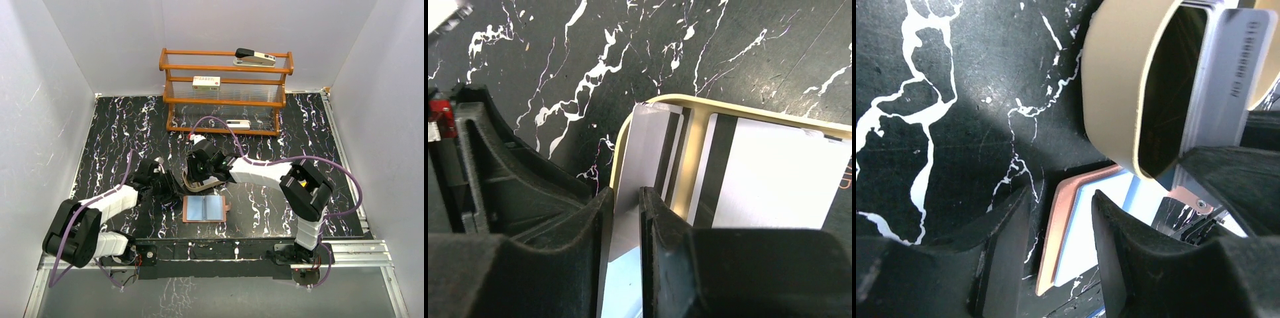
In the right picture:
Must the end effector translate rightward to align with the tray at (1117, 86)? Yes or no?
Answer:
Yes.
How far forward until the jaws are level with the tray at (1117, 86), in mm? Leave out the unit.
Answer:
10
